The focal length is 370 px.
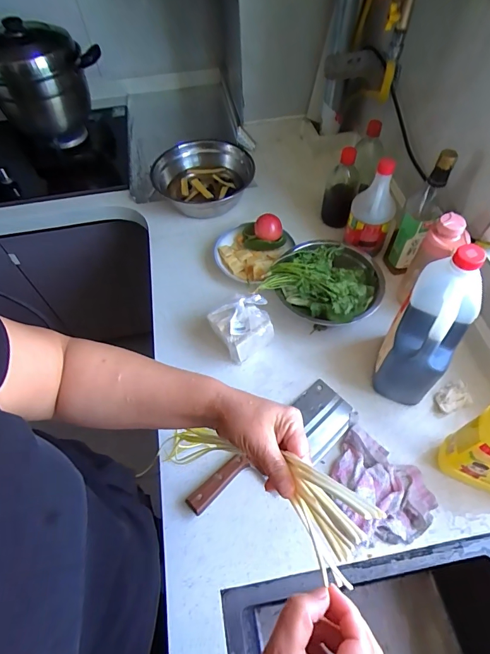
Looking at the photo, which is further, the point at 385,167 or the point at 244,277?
the point at 244,277

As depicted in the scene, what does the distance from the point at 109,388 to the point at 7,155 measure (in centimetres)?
110.2

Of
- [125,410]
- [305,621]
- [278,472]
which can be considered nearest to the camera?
[305,621]

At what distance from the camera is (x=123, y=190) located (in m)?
1.028

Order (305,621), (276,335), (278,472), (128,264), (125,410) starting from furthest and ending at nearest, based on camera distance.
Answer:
(128,264)
(276,335)
(125,410)
(278,472)
(305,621)

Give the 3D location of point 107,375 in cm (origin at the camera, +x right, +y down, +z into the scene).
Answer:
(-14.0, 4.9, 37.9)

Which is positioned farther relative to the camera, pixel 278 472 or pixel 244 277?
pixel 244 277

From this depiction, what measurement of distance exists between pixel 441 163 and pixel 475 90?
316mm

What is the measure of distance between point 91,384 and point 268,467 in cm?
19.3

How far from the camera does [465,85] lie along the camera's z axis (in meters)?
0.766

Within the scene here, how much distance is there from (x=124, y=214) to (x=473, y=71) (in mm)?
857

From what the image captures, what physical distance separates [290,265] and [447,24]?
1.681 feet

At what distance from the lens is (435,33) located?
0.680 meters

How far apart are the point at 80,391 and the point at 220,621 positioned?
37.6 cm

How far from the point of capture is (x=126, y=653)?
363mm

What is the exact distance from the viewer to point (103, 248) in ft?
3.706

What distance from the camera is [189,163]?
1049 millimetres

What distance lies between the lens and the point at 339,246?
2.538 feet

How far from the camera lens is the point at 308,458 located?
351mm

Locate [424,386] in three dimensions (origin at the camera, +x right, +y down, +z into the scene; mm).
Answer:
(282, 94, 587)

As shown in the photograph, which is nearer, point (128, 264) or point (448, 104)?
point (448, 104)

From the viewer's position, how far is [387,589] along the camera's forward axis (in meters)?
0.692

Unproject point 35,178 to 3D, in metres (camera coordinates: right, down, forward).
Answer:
(-0.638, -0.451, 1.133)
